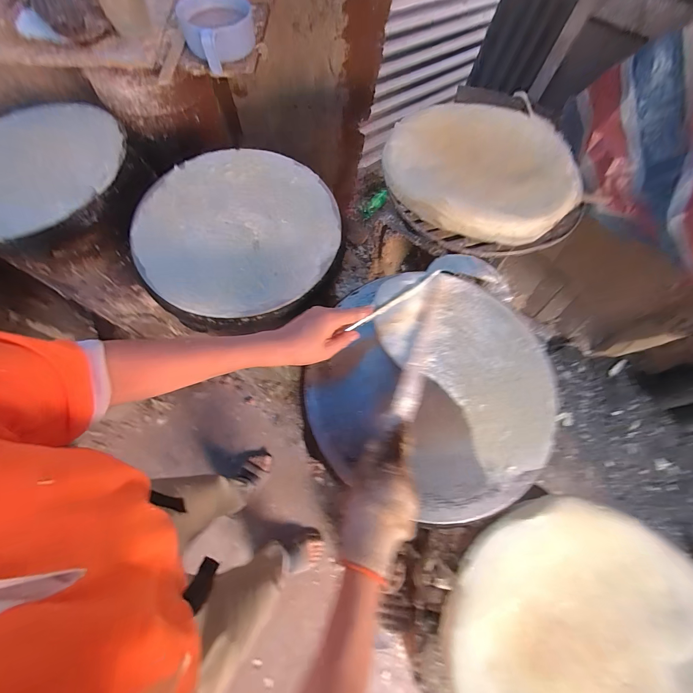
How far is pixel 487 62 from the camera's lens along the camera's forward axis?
1285 millimetres

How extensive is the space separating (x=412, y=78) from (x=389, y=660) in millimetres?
2344

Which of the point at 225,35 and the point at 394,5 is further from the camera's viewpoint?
the point at 394,5

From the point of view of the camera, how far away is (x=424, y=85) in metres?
1.478

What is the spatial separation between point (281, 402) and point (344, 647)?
1.053m

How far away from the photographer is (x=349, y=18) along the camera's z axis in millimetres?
811

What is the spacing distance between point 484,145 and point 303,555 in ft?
4.193

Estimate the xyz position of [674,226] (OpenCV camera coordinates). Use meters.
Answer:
(0.865, -0.318, 0.801)

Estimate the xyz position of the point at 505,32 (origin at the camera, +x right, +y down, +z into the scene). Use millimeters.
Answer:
(616, -1219, 1180)

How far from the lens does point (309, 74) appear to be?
967mm

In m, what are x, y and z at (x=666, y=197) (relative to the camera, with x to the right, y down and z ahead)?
(0.816, -0.381, 0.777)

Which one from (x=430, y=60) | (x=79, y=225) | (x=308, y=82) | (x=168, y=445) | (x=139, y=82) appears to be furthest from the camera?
(x=430, y=60)

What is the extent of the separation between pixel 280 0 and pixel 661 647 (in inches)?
60.13

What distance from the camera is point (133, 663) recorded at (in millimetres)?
176

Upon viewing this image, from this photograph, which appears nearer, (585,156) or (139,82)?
(139,82)

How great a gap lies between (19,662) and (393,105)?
184.9cm

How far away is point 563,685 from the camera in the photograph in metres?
0.450

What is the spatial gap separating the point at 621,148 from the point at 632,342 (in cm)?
64.7

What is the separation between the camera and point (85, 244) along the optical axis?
615 mm

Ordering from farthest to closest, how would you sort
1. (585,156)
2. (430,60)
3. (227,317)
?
1. (430,60)
2. (585,156)
3. (227,317)

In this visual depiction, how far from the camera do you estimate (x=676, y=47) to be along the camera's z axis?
0.654 meters

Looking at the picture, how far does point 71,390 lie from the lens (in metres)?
0.274

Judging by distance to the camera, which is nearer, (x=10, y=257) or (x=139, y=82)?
(x=10, y=257)
